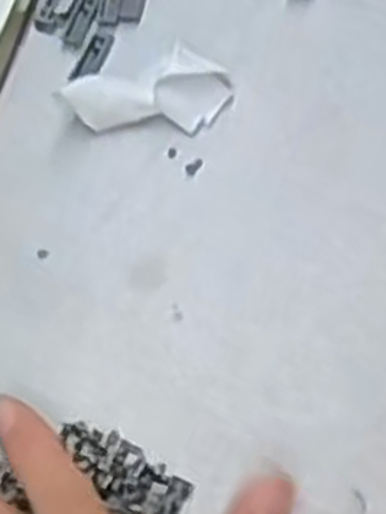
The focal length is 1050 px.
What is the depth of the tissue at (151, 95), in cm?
35.9
